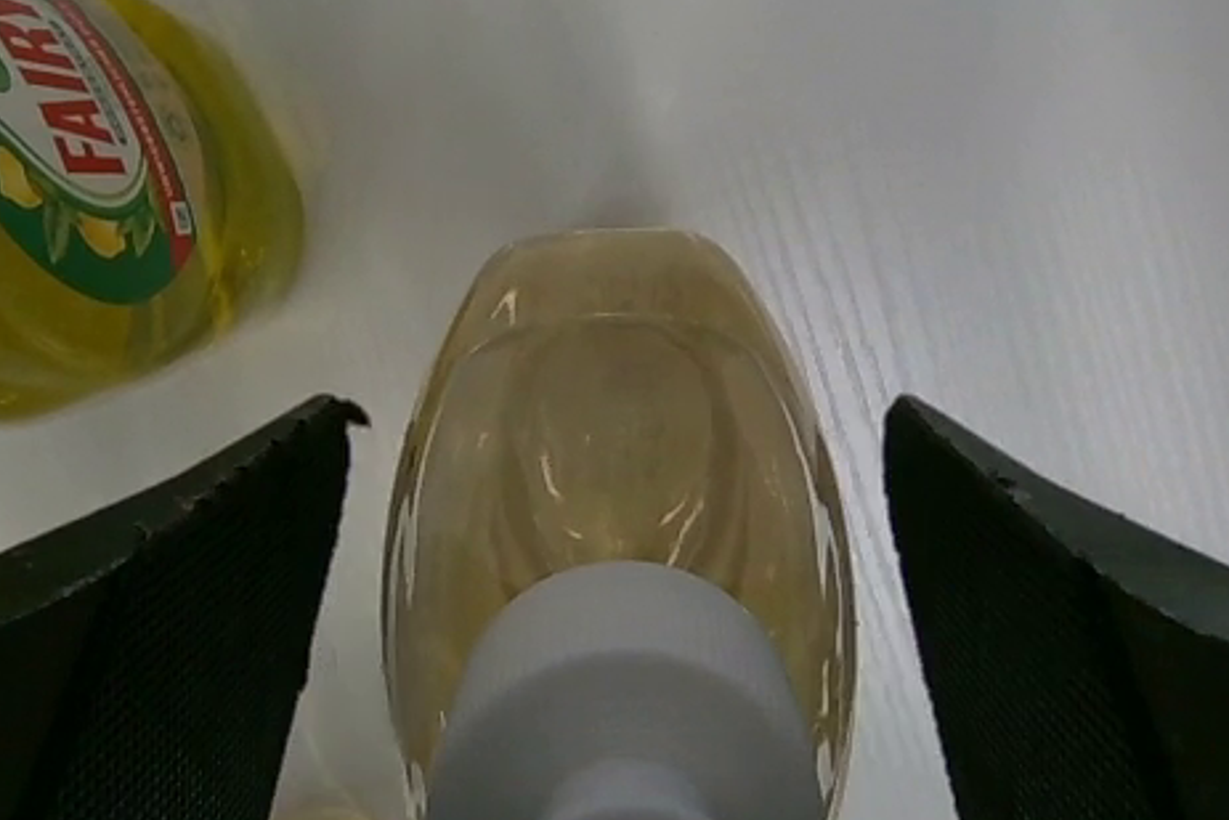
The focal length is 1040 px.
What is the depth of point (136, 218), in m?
0.175
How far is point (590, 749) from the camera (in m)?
0.073
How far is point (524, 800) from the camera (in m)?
0.073
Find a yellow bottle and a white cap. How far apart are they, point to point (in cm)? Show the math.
Yellow bottle: at (43, 197), depth ~ 15.0 cm
White cap: at (627, 749), depth ~ 7.3 cm
Gap across the image ~ 9.7 cm
Depth gap = 15.0 - 7.3 = 7.7 cm
Distance = sqrt(gap across the image**2 + depth gap**2) = sqrt(9.7**2 + 7.7**2) = 12.4 cm
